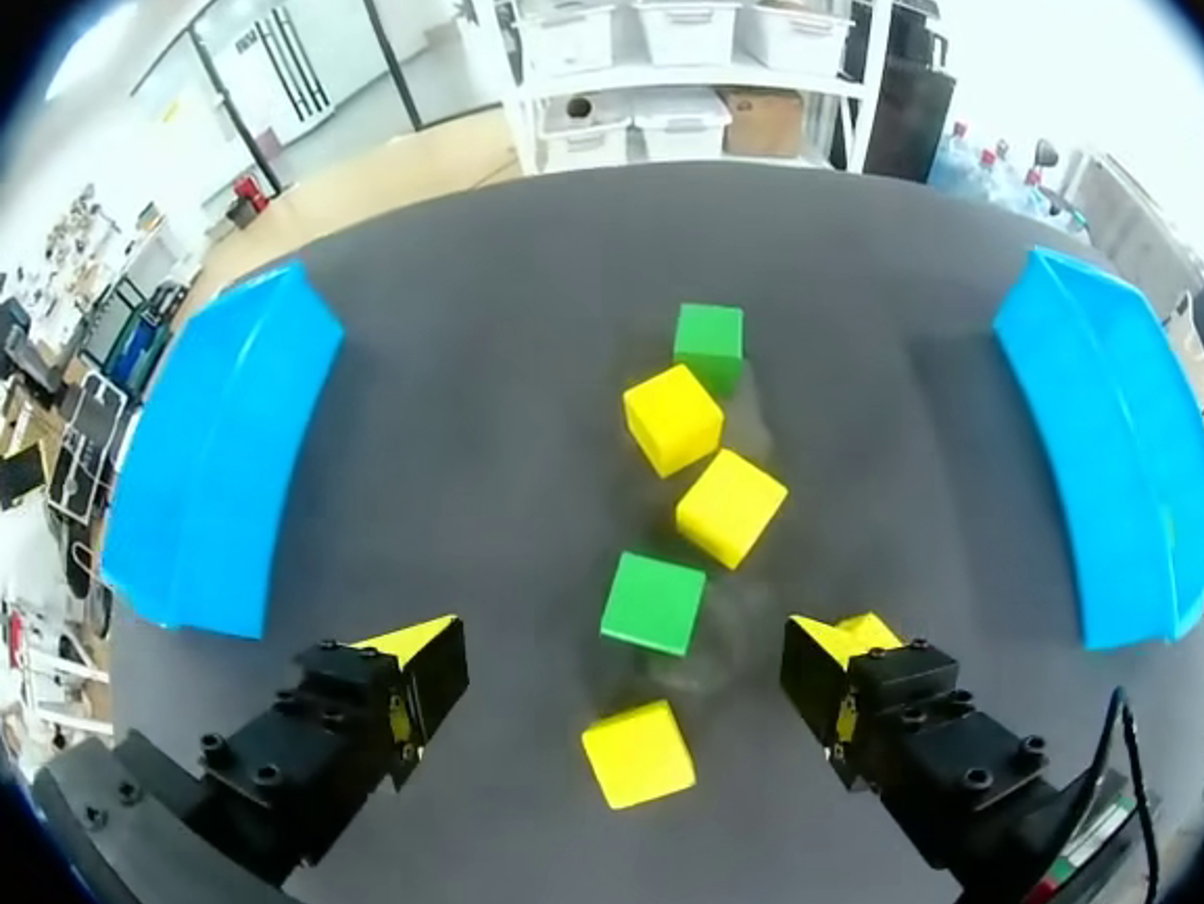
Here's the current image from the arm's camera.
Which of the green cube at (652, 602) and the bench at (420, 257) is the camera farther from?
bench

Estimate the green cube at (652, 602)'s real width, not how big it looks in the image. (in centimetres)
2.9

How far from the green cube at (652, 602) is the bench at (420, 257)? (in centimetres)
30.3

